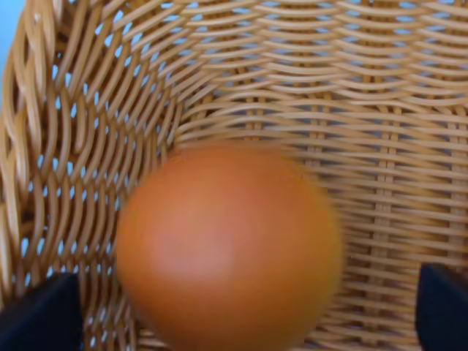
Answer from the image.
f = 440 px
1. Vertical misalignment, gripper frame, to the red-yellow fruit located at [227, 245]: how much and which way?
up: 0.009 meters
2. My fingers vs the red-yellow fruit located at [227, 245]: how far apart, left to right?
left: 0.004 meters
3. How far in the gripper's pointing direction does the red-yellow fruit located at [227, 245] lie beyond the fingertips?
~0.007 meters
